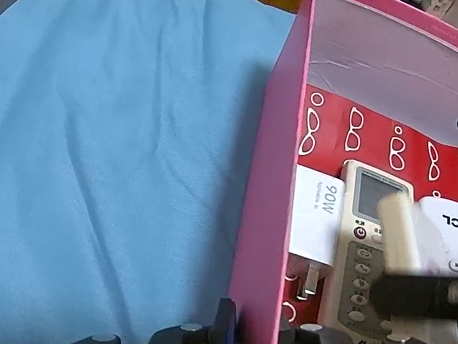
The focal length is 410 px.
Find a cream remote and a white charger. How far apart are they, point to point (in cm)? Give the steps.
Cream remote: at (360, 263), depth ~ 20.4 cm
White charger: at (318, 197), depth ~ 21.9 cm
Gap across the image ~ 4.0 cm
Depth gap = 21.9 - 20.4 = 1.5 cm
Distance = sqrt(gap across the image**2 + depth gap**2) = sqrt(4.0**2 + 1.5**2) = 4.3 cm
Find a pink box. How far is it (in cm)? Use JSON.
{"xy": [363, 46], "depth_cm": 26.2}
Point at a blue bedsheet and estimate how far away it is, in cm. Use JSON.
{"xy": [66, 200], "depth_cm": 21.7}
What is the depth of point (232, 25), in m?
0.324
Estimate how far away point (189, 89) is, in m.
0.280
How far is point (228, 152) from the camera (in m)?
0.264
